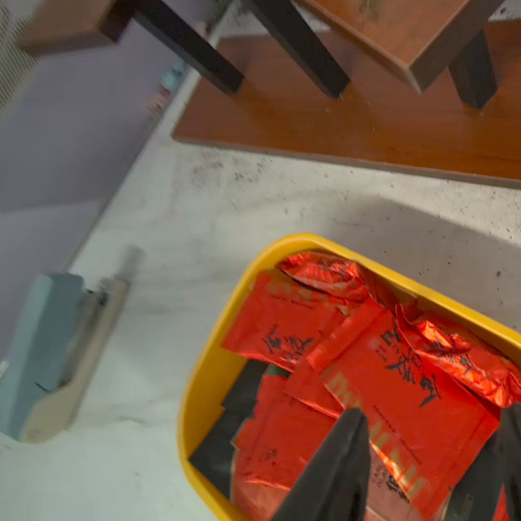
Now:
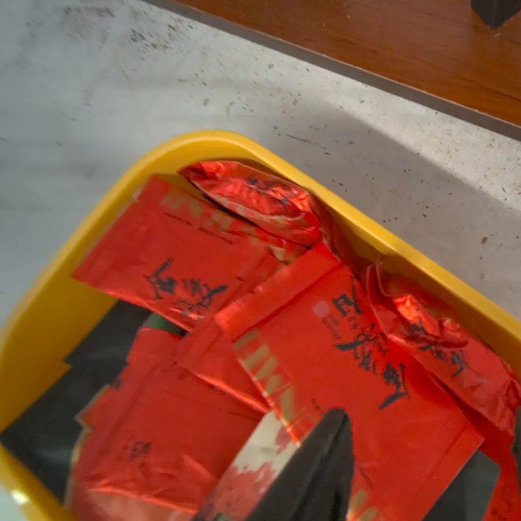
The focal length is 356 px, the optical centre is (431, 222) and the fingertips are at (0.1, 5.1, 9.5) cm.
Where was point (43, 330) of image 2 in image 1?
[206, 386]
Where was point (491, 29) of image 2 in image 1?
[476, 110]
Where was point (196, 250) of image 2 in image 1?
[291, 316]
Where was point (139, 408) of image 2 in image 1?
[267, 428]
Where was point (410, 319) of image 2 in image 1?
[430, 338]
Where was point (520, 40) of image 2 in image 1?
[500, 113]
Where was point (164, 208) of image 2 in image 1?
[269, 292]
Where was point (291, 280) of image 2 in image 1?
[352, 326]
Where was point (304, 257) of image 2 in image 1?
[359, 309]
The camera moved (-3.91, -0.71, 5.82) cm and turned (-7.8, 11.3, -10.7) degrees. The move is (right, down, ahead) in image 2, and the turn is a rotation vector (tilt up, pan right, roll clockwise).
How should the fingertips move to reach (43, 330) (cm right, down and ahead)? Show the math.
Same point in image 1: (206, 386)
Lens distortion: small, but non-square pixels can throw off triangulation
Depth ≈ 16.8 cm
Right of the camera ≈ -18.4 cm
Down from the camera ≈ 4.8 cm
Offset = (right, down, depth) − fingertips = (-18.4, 4.8, 16.8) − (0.1, 5.1, 9.5) = (-18.5, -0.3, 7.3) cm
Would closing now pinch that exact spot? no
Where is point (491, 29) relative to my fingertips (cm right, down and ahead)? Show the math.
Same point in image 1: (476, 110)
Lens distortion: small
Corrected for the turn = (476, 110) rotated by (7.8, -11.3, 10.7) degrees = (432, 60)
Shift in x = 432 − 491 = -59 px
Pixels from centre = 432 − 431 = 1 px
Depth = (focal length × move right − pixels from centre × move ahead) / shift = (356 × (-3.91) − 1 × 5.82) / (-59) = (-1391.96 − 5.82) / (-59) = -1397.78 / (-59) = 23.7 cm
Right of the camera ≈ 4.0 cm
Down from the camera ≈ -12.0 cm
Offset = (right, down, depth) − fingertips = (4.0, -12.0, 23.7) − (0.1, 5.1, 9.5) = (3.9, -17.1, 14.2) cm
Would closing now pinch that exact spot? no
